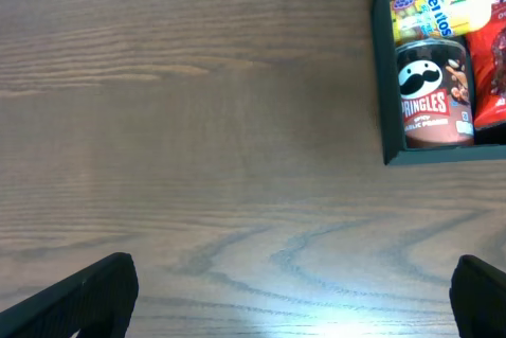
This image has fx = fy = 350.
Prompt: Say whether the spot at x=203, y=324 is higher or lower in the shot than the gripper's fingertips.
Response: lower

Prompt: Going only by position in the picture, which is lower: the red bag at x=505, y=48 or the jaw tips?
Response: the jaw tips

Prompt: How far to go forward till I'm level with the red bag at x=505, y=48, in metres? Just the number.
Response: 0.277

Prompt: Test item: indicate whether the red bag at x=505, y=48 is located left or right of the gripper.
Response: right

